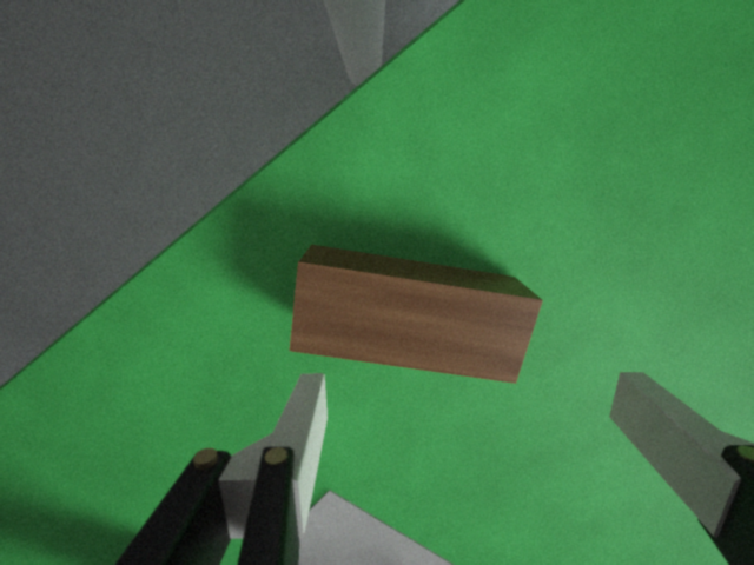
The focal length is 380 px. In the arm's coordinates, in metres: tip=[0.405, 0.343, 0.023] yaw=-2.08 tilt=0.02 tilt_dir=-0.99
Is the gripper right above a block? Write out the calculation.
Block: pixel (411, 314)
Where the gripper would land: (438, 318)
Error right in the picture ≈ -0.013 m
Error up in the picture ≈ 0.002 m
Picture right, in the arm's axes = (cos(yaw), sin(yaw)) = (cos(-2.08), sin(-2.08)) = (-0.487, -0.873)
Picture up, in the arm's axes = (-sin(yaw), cos(yaw)) = (0.873, -0.487)
Move = error right * picture right + error up * picture up = -0.013 * (-0.487, -0.873) + 0.002 * (0.873, -0.487) = (0.008, 0.010) m
Target = tip + move = (0.405, 0.343) + (0.008, 0.010) = (0.413, 0.353) m
Distance to move = sqrt(0.008^2 + 0.010^2) = 0.013 m
Lined up (within 0.02 m)? 0.013 < 0.02, so yes
